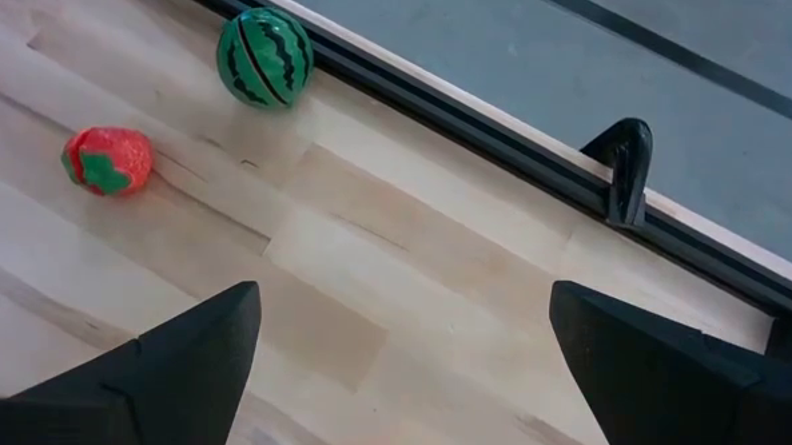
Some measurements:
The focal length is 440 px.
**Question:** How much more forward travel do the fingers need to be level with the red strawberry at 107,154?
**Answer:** about 16.0 cm

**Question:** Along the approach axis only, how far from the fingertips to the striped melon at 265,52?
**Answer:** about 19.2 cm

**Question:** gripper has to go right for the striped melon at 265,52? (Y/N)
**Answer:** N

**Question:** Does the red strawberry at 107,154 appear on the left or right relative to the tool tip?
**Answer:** left

